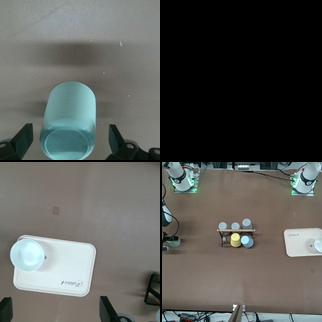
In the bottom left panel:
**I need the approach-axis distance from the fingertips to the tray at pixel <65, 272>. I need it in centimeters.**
42.1

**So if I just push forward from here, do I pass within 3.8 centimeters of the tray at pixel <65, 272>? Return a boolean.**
false

